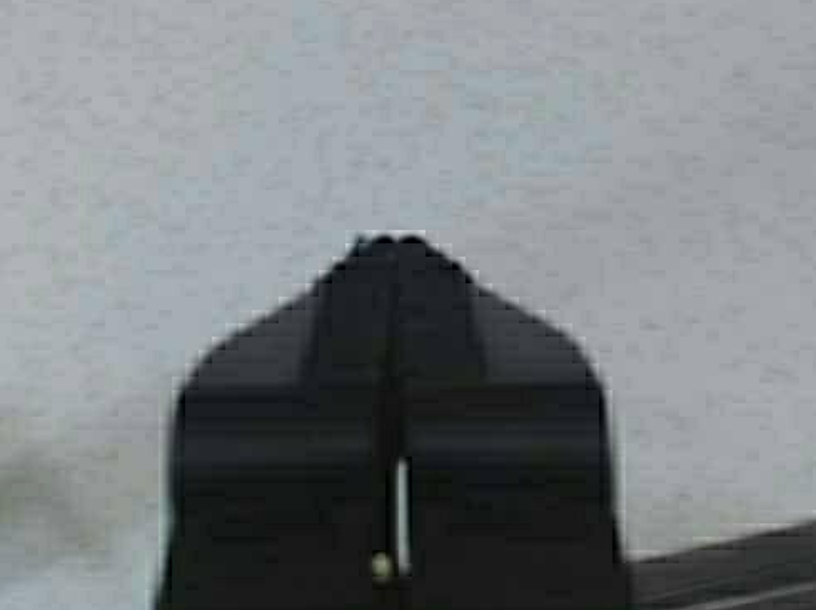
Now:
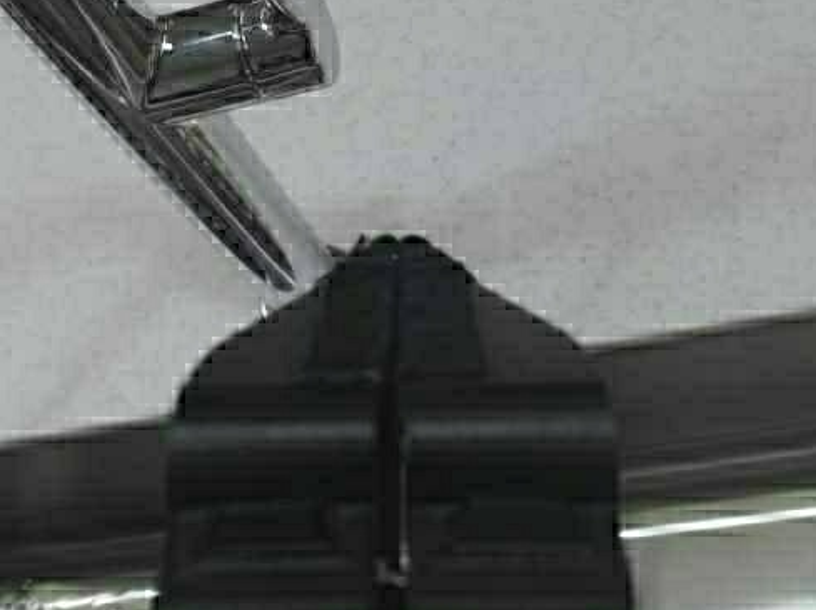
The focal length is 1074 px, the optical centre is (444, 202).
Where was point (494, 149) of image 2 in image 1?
[123, 337]
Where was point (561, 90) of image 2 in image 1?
[209, 245]
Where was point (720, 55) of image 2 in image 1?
[412, 186]
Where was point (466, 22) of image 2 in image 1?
[84, 144]
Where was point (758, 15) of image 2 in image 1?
[459, 125]
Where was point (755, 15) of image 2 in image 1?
[455, 125]
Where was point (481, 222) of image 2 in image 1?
[106, 452]
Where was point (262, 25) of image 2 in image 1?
out of view
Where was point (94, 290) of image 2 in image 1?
out of view
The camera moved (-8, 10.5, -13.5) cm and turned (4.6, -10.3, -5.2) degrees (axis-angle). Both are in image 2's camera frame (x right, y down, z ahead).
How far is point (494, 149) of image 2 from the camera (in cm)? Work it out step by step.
In image 1: (123, 337)
Lens distortion: small
Corrected for the turn = (123, 337) rotated by (-4.6, 10.3, 5.2) degrees = (308, 399)
Disparity in y = 399 - 149 = 250 px
Pixels from centre = 399 - 202 = 197 px
Depth = (focal length · move down - pixels from centre · move ahead) / disparity = (1074 · 10.5 - 197 · (-13.5)) / 250 = (11277 - (-2659.5)) / 250 = 13936.5 / 250 = 55.7 cm
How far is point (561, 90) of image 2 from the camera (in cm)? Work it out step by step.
In image 1: (209, 245)
Lens distortion: small
Corrected for the turn = (209, 245) rotated by (-4.6, 10.3, 5.2) degrees = (398, 317)
Disparity in y = 317 - 90 = 227 px
Pixels from centre = 317 - 202 = 115 px
Depth = (focal length · move down - pixels from centre · move ahead) / disparity = (1074 · 10.5 - 115 · (-13.5)) / 227 = (11277 - (-1552.5)) / 227 = 12829.5 / 227 = 56.5 cm
